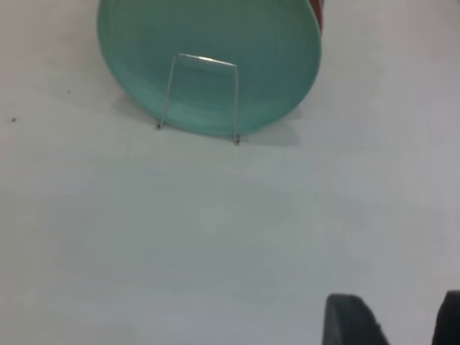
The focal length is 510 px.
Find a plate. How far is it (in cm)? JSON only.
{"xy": [208, 25], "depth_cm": 49.8}
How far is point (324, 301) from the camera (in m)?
0.452
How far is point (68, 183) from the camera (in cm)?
50.2
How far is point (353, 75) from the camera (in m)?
0.606
